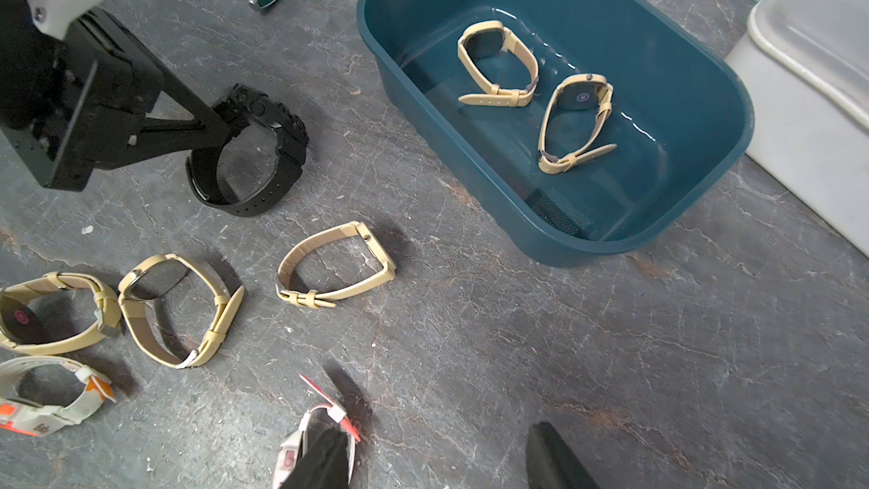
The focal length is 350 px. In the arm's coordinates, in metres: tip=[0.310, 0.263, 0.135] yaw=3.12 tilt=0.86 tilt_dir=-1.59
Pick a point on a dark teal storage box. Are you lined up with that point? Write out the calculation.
Dark teal storage box: pixel (678, 126)
Spot straight below the gripper: (436, 433)
Gap right in the image ~ 0.172 m
Gap up in the image ~ 0.189 m
Image right, in the arm's axes = (cos(yaw), sin(yaw)) = (cos(3.12), sin(3.12)) = (-1.000, 0.022)
Image up, in the arm's axes = (-sin(yaw), cos(yaw)) = (-0.022, -1.000)
Move = gap right * image right + gap up * image up = 0.172 * (-1.000, 0.022) + 0.189 * (-0.022, -1.000) = (-0.176, -0.185) m
Goal = tip + move = (0.310, 0.263) + (-0.176, -0.185) = (0.134, 0.078) m
Length of the move = sqrt((-0.176)**2 + (-0.185)**2) = 0.255 m
Lined up (within 0.02 m)? 0.255 >= 0.02, so no
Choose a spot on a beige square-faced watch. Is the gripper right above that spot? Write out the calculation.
Beige square-faced watch: pixel (313, 299)
Spot straight below the gripper: (436, 433)
Gap right in the image ~ -0.079 m
Gap up in the image ~ 0.071 m
Image right, in the arm's axes = (cos(yaw), sin(yaw)) = (cos(3.12), sin(3.12)) = (-1.000, 0.022)
Image up, in the arm's axes = (-sin(yaw), cos(yaw)) = (-0.022, -1.000)
Move = gap right * image right + gap up * image up = -0.079 * (-1.000, 0.022) + 0.071 * (-0.022, -1.000) = (0.077, -0.073) m
Goal = tip + move = (0.310, 0.263) + (0.077, -0.073) = (0.387, 0.190) m
Length of the move = sqrt(0.077**2 + (-0.073)**2) = 0.106 m
Lined up (within 0.02 m)? 0.106 >= 0.02, so no
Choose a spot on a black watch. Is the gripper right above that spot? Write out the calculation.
Black watch: pixel (243, 106)
Spot straight below the gripper: (436, 433)
Gap right in the image ~ -0.131 m
Gap up in the image ~ 0.184 m
Image right, in the arm's axes = (cos(yaw), sin(yaw)) = (cos(3.12), sin(3.12)) = (-1.000, 0.022)
Image up, in the arm's axes = (-sin(yaw), cos(yaw)) = (-0.022, -1.000)
Move = gap right * image right + gap up * image up = -0.131 * (-1.000, 0.022) + 0.184 * (-0.022, -1.000) = (0.127, -0.187) m
Goal = tip + move = (0.310, 0.263) + (0.127, -0.187) = (0.437, 0.076) m
Length of the move = sqrt(0.127**2 + (-0.187)**2) = 0.226 m
Lined up (within 0.02 m)? 0.226 >= 0.02, so no
